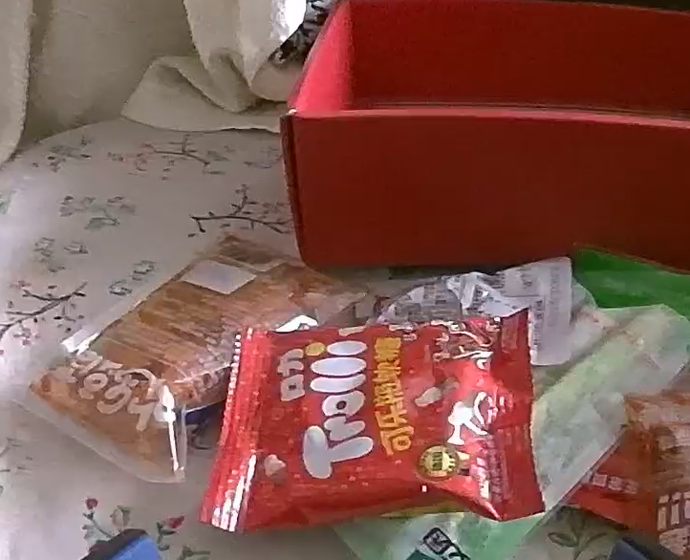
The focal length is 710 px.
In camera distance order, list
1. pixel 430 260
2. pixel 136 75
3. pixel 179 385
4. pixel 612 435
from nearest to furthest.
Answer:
pixel 612 435 < pixel 179 385 < pixel 430 260 < pixel 136 75

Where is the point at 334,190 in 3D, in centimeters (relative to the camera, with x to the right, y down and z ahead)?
(-0.4, -3.5, 27.5)

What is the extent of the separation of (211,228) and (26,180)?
0.471ft

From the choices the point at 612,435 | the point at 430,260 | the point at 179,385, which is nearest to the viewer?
the point at 612,435

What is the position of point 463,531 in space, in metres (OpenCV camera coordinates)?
(0.035, 0.075, 0.201)

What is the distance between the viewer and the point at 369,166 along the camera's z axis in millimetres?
268

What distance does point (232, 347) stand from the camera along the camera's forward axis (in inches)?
9.97

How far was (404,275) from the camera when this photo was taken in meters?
0.302

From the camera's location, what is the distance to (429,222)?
0.281m

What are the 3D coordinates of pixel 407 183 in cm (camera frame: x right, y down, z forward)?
(2.4, -3.7, 27.0)

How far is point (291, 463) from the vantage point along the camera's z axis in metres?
0.213

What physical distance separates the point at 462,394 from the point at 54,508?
15.0 centimetres

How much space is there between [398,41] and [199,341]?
0.796 ft

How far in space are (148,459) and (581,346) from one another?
15.1 cm

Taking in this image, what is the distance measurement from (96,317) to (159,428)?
0.096 m

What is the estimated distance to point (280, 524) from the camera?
203 mm

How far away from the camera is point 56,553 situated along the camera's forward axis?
0.219 m

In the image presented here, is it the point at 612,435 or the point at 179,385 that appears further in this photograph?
the point at 179,385

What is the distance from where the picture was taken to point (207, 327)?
25.9cm

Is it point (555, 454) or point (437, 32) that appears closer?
point (555, 454)

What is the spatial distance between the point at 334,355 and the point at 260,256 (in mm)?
86

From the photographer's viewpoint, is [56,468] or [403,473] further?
[56,468]

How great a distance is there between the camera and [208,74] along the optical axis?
1.411 ft
